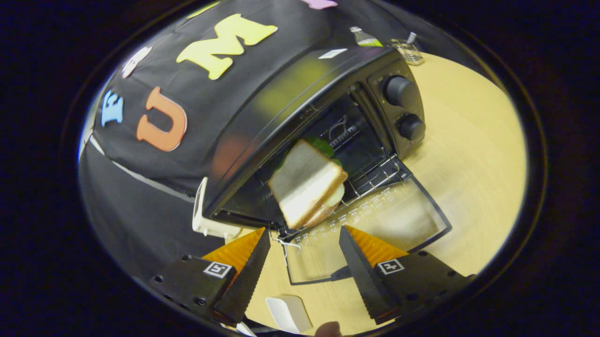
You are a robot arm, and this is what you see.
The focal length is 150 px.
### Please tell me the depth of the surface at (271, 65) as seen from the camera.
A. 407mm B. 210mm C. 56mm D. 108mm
A. 407mm

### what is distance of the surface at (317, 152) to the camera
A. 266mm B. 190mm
B. 190mm

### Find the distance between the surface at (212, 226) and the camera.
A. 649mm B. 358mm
B. 358mm

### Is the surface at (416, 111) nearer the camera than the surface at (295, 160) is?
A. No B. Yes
B. Yes

